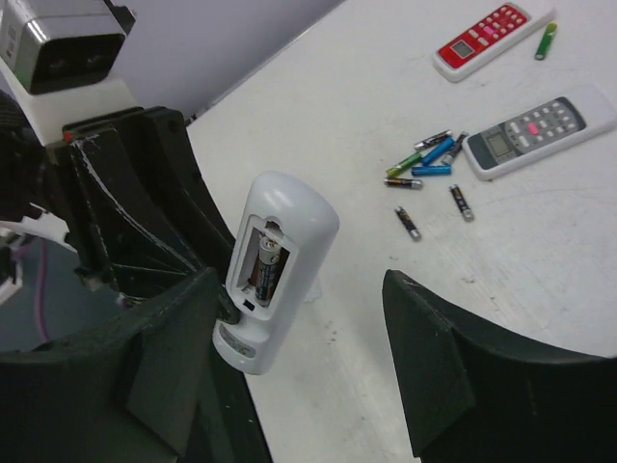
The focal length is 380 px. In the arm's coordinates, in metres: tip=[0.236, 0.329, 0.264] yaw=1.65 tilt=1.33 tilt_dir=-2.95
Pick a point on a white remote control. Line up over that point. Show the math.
White remote control: pixel (579, 115)
Where the gripper would land: (416, 355)
Error right in the image ≈ 0.186 m
Error up in the image ≈ 0.210 m
Image right, in the arm's axes = (cos(yaw), sin(yaw)) = (cos(1.65), sin(1.65)) = (-0.079, 0.997)
Image up, in the arm's axes = (-sin(yaw), cos(yaw)) = (-0.997, -0.079)
Move = error right × image right + error up × image up = 0.186 × (-0.079, 0.997) + 0.210 × (-0.997, -0.079) = (-0.224, 0.169) m
New position = tip + move = (0.236, 0.329) + (-0.224, 0.169) = (0.012, 0.498) m
Length of the move = √((-0.224)² + 0.169²) = 0.281 m
Lined up before moving (within 0.02 m)? 0.281 ≥ 0.02, so no
